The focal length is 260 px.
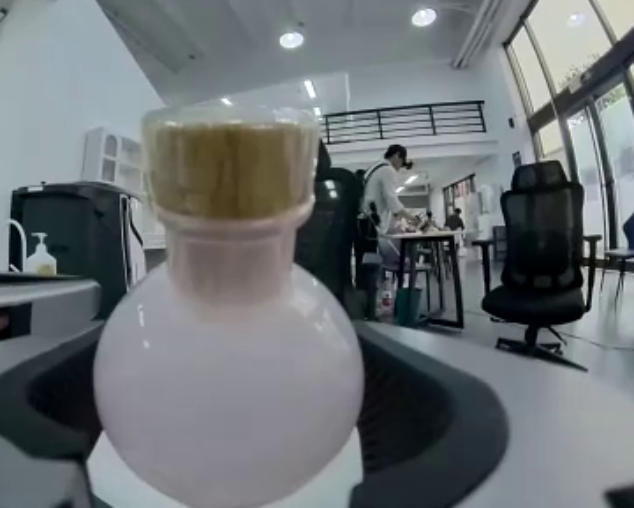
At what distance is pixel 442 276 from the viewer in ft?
8.278

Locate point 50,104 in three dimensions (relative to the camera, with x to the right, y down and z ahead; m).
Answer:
(-2.237, -1.215, 1.271)

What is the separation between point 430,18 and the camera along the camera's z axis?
4.311 m

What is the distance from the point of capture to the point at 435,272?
2.596 metres

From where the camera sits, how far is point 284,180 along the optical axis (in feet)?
0.161

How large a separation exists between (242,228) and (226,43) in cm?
717.8

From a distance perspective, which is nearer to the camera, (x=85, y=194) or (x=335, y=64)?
(x=85, y=194)

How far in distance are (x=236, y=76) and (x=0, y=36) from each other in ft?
18.793

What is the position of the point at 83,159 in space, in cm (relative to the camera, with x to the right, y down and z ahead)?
(-229.7, -87.0, 185.6)

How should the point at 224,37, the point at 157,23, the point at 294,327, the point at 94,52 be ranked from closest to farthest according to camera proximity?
the point at 294,327, the point at 94,52, the point at 157,23, the point at 224,37

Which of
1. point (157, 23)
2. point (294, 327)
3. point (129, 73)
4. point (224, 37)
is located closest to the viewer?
point (294, 327)

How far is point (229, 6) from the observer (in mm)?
3819

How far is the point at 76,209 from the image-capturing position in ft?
3.022

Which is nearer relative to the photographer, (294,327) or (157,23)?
(294,327)

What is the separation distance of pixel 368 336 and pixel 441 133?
685.2cm

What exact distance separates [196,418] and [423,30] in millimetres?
7369

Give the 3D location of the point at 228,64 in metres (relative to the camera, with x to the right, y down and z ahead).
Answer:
(-1.947, -4.653, 5.229)

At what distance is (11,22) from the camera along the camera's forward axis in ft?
1.593

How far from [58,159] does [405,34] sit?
276.39 inches

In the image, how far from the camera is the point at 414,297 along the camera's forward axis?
2.283 m

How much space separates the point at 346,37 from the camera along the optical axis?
5.018 m

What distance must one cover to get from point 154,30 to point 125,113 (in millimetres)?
3776
